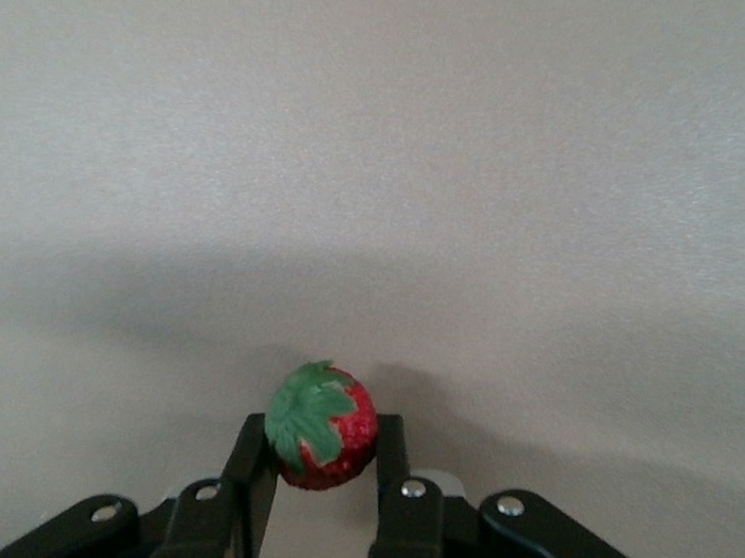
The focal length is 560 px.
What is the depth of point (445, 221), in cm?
17.6
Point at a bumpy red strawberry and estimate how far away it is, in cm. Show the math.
Position in the image: (321, 419)
Endpoints: (300, 367), (342, 483)
Span in the image = √((342 - 300)² + (483 - 367)²) = 123 px
Real span ≈ 3.1 cm
Depth = focal length × real span / span in the image = 560 × 3.1 / 123 = 14.1 cm
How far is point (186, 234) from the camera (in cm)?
19.9
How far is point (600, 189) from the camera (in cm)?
16.5
